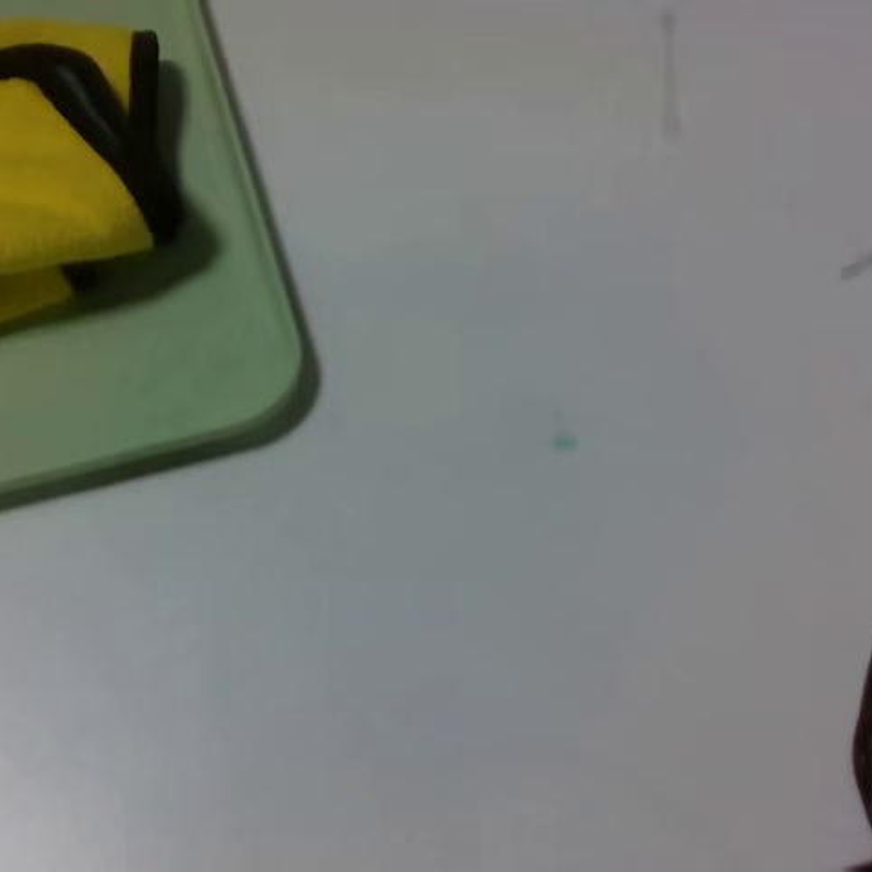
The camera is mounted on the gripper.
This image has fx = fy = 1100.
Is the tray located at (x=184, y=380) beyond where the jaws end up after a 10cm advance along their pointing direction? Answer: yep
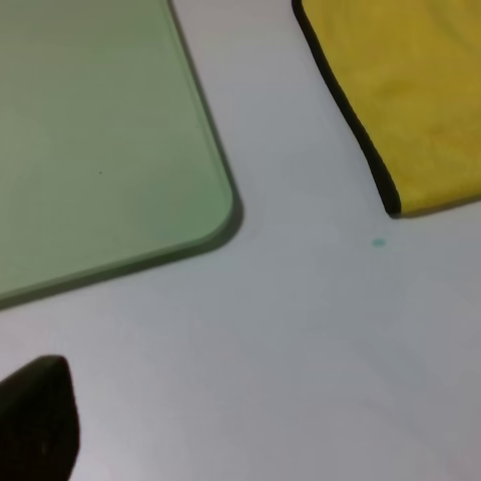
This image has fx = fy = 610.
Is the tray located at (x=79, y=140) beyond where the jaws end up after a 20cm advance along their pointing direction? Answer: yep
